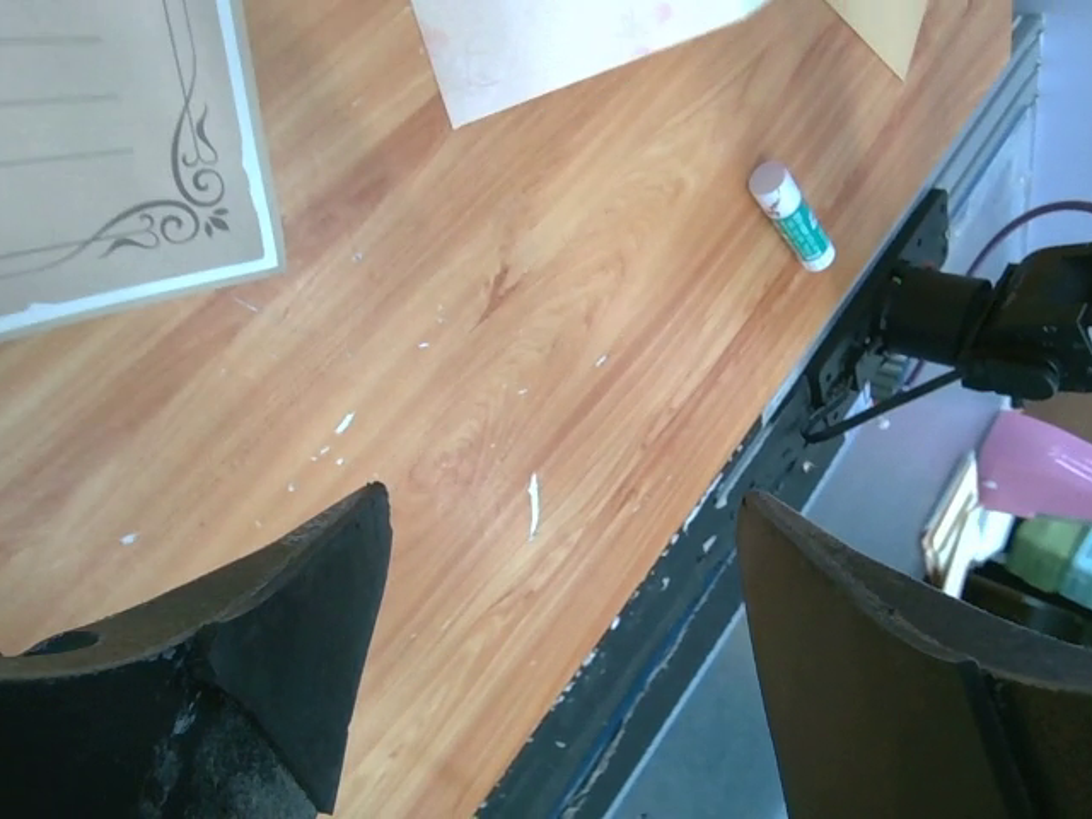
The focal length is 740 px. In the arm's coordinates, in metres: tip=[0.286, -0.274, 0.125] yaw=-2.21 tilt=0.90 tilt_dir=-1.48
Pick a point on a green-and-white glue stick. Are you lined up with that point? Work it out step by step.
Green-and-white glue stick: pixel (780, 197)
Going straight down, the gripper lands at: (303, 378)
Gap right in the image ≈ 0.245 m
Gap up in the image ≈ 0.050 m
Image right, in the arm's axes = (cos(yaw), sin(yaw)) = (cos(-2.21), sin(-2.21)) = (-0.597, -0.803)
Image up, in the arm's axes = (-sin(yaw), cos(yaw)) = (0.803, -0.597)
Move = gap right × image right + gap up × image up = 0.245 × (-0.597, -0.803) + 0.050 × (0.803, -0.597) = (-0.106, -0.227) m
Target = tip + move = (0.286, -0.274) + (-0.106, -0.227) = (0.180, -0.501) m
Length of the move = √((-0.106)² + (-0.227)²) = 0.251 m
Lined up (within 0.02 m)? 0.251 ≥ 0.02, so no
